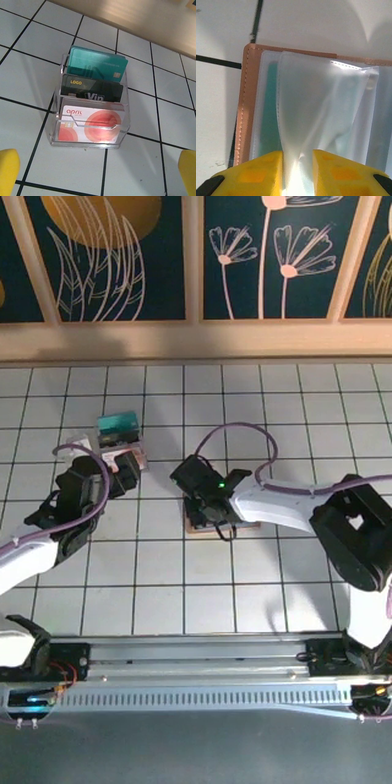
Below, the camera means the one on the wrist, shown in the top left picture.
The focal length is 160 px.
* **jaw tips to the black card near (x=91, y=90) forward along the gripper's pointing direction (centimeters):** 14.5
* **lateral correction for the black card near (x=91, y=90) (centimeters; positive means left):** +1.0
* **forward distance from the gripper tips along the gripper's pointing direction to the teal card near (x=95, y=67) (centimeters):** 17.3
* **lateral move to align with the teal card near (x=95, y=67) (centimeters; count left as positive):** +0.4
